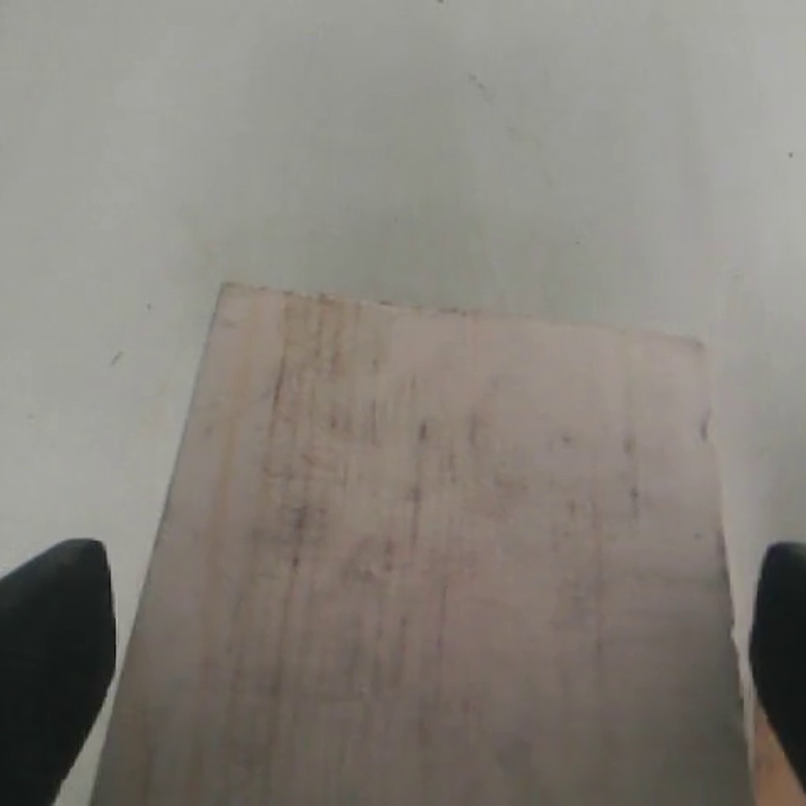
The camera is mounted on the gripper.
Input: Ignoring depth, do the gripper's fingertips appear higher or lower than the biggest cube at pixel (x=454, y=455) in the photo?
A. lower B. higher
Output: A.
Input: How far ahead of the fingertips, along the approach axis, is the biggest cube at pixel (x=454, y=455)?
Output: 0.8 cm
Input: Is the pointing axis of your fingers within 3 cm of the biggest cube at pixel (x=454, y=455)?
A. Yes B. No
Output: A.
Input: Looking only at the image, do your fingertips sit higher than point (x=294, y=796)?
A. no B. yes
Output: B.
